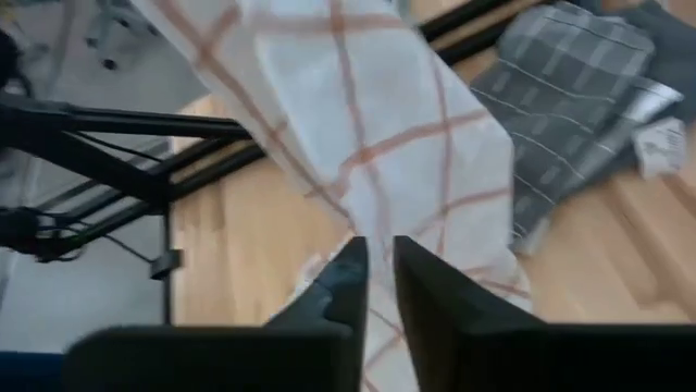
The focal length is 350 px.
[request] Taking x to grow rightward, would the offset dx = x_object - x_centre for the paper tag at column 658, row 137 be positive or negative?
[reply] positive
[request] If this photo were cut into a left photo and a right photo, which one, left or right, would the paper tag at column 658, row 137 mostly be missing from?
[reply] left
[request] If the photo were rotated 360 degrees, which side would the grey cloth at column 563, row 74 end up on, right or left?
[reply] right
[request] If something struck the grey cloth at column 563, row 74 on its right as seen in the photo, would the grey cloth at column 563, row 74 move toward the edge or the middle of the frame?
[reply] the middle
